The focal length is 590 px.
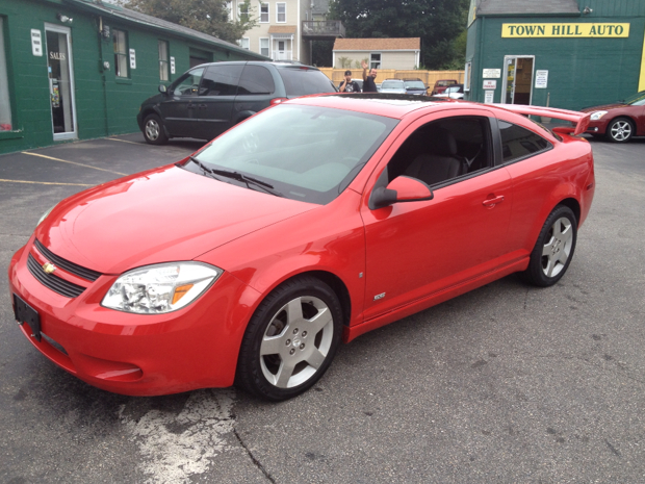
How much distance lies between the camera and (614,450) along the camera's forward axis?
2.69 metres

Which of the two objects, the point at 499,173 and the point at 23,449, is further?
the point at 499,173

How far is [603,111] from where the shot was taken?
1651 centimetres

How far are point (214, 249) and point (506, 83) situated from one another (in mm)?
23599

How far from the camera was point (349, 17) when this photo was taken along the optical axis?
64907mm

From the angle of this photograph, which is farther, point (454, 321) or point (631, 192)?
point (631, 192)

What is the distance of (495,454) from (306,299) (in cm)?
113

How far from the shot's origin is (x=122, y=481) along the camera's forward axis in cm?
237

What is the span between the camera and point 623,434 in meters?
2.81

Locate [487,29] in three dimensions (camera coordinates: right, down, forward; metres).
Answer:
(6.56, -8.44, 23.36)

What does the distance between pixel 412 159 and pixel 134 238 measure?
1945mm

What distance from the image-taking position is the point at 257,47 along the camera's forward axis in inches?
2087

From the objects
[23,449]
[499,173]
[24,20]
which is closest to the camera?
[23,449]

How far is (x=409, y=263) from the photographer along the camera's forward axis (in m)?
3.48

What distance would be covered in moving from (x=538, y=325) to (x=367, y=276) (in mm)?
1558

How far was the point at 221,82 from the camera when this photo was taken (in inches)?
449

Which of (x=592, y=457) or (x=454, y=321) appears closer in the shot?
(x=592, y=457)

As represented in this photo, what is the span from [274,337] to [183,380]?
472 mm

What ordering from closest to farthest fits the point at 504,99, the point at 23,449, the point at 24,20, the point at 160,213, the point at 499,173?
the point at 23,449 → the point at 160,213 → the point at 499,173 → the point at 24,20 → the point at 504,99

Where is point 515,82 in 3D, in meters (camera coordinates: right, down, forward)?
(7.90, -6.51, 24.05)

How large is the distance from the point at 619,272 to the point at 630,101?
46.3 ft

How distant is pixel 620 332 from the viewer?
3.99 metres

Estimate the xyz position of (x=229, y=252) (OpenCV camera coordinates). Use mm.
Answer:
(-425, 48, 2680)
